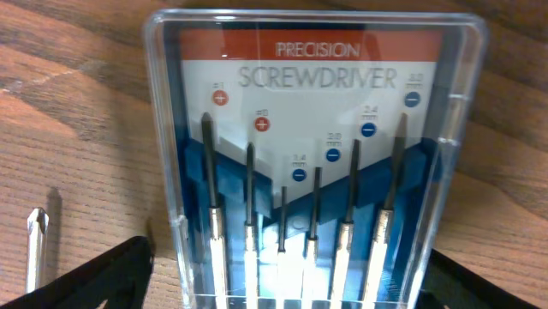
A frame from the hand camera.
Determine the lateral and vertical displacement of the end effector required to align it with the screwdriver near column 347, row 226 in the gripper's frame.
[1] left 0.8 inches, up 0.7 inches
[2] right 0.8 inches, up 0.7 inches
=> 2
